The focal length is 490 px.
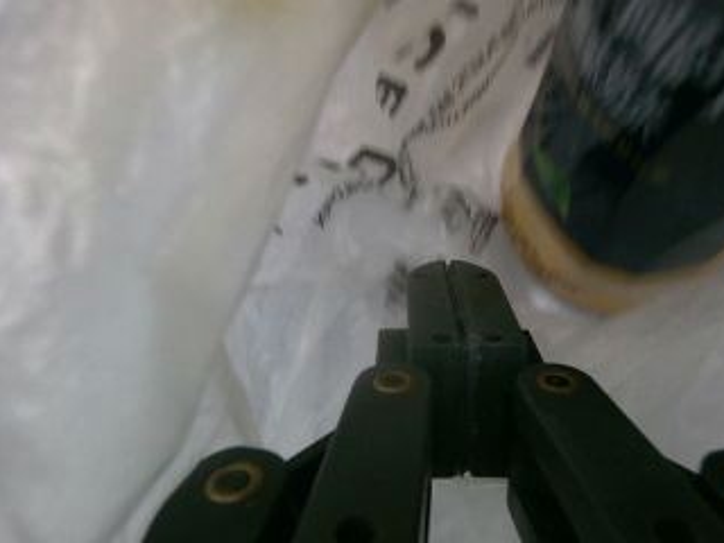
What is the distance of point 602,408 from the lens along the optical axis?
0.062 meters

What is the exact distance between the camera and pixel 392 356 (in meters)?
0.084

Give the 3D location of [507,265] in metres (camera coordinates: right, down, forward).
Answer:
(0.040, -0.002, 0.132)

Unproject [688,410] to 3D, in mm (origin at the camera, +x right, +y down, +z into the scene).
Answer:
(95, 41, 135)

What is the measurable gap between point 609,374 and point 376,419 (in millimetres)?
101

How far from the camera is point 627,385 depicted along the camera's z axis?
0.448 ft

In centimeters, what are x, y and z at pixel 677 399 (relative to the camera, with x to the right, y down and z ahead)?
(9.2, 3.8, 13.6)

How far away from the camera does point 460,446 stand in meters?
0.079

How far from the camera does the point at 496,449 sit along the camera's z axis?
79 millimetres

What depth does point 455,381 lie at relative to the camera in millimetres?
78

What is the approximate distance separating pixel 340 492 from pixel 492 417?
3.4 centimetres

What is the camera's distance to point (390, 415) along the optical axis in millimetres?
64

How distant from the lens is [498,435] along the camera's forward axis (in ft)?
0.256

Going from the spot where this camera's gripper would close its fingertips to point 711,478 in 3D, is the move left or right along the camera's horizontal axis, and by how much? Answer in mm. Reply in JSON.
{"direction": "right", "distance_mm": 22}

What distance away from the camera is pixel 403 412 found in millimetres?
64

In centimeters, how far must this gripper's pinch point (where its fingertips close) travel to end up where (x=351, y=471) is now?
6.2

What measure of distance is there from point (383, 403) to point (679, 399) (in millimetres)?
116

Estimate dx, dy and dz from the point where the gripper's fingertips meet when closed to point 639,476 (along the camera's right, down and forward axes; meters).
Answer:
(0.012, 0.015, -0.061)

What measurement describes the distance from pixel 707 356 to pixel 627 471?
110 millimetres
